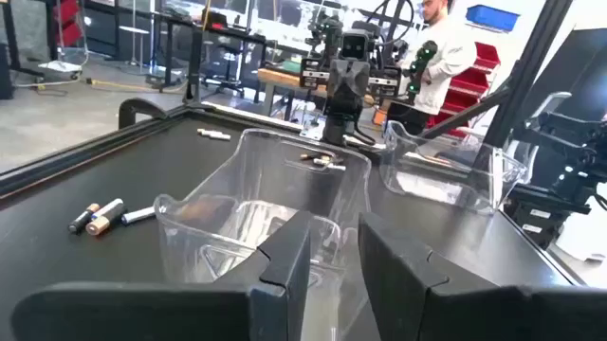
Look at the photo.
Suppose a toy car drives from the white blue-tipped battery at pixel (144, 213) straight to the photo's right side. Does it have to cross the middle of the photo?
yes
To get the white blue-tipped battery at pixel (144, 213) more centred, should the arm rotate the camera a bit right?
no
If this photo were printed on thin paper and viewed from the printed side, on which side would the black-and-copper battery at pixel (77, 226) be: right or left?
left
